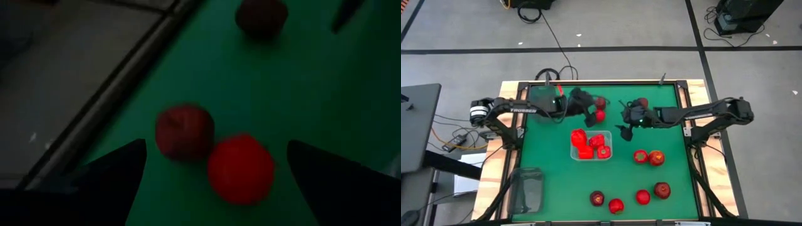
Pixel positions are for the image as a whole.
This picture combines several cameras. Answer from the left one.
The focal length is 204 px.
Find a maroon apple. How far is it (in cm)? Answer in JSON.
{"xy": [184, 131], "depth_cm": 20.1}
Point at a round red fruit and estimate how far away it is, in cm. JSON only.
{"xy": [241, 169], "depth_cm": 18.3}
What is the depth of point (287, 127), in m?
0.256
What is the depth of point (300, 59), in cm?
30.1
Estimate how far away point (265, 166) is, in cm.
18.5
